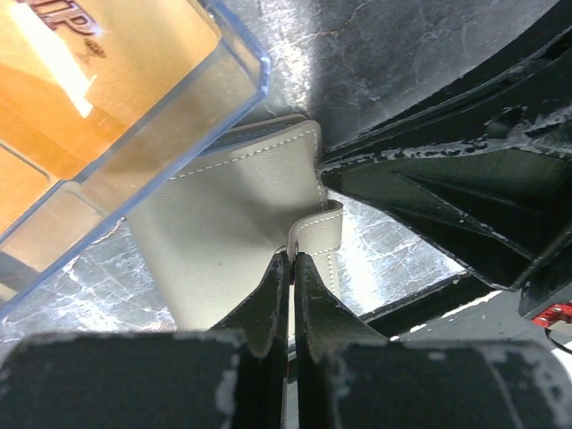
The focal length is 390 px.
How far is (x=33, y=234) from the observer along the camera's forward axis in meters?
0.14

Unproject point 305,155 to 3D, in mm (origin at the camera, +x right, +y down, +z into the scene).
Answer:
(7, -23, 148)

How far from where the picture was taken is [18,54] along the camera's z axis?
0.10 meters

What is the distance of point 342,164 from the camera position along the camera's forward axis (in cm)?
13.7

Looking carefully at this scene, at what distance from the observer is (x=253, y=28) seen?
0.418ft

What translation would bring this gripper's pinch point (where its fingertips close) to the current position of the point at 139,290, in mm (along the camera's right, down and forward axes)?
(-68, 15, 26)

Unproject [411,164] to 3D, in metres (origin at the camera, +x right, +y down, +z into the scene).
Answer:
(0.039, -0.016, 0.120)

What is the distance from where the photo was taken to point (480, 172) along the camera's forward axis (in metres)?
0.11

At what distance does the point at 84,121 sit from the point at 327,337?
89mm

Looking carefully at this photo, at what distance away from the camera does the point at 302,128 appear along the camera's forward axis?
0.14m

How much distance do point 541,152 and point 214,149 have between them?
100 millimetres

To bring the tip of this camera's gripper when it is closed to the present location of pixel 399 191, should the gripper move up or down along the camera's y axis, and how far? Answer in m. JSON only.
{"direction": "up", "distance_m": 0.027}

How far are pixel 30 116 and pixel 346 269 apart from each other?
0.15 meters

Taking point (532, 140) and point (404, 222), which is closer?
point (532, 140)

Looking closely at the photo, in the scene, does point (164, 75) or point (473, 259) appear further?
point (473, 259)

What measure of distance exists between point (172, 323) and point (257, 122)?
0.11m

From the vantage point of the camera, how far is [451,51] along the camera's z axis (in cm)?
14.9

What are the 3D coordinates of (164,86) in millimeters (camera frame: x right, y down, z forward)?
(-34, -36, 111)

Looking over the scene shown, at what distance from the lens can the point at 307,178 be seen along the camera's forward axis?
0.15 m

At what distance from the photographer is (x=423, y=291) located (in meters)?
0.23

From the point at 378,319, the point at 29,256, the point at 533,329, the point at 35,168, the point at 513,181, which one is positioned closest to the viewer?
the point at 513,181

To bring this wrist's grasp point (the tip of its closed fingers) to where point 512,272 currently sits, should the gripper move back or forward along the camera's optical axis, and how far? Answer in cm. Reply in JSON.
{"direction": "back", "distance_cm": 2.6}

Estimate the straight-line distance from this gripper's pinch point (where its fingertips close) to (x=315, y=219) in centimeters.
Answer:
2.1

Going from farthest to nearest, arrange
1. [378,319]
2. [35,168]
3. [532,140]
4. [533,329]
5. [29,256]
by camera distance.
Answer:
[533,329] > [378,319] > [29,256] > [35,168] > [532,140]

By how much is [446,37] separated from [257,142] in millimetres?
83

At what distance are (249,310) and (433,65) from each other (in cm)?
12.1

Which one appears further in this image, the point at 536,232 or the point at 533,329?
the point at 533,329
